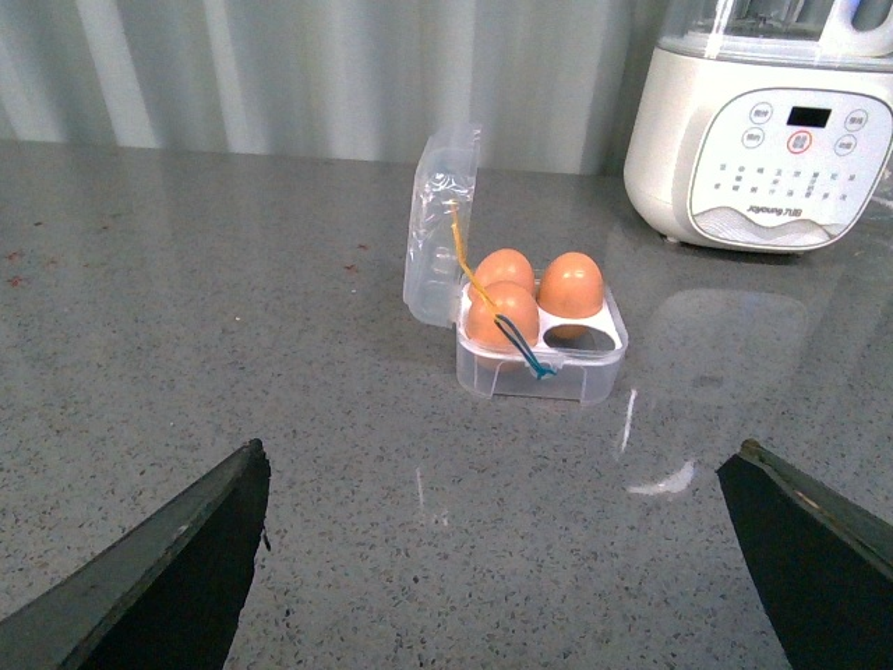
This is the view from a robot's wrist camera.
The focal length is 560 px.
the egg seen at [507, 264] left or right of hand = Right.
remaining end effector advance to the egg seen at [507, 264] = 24.6 cm.
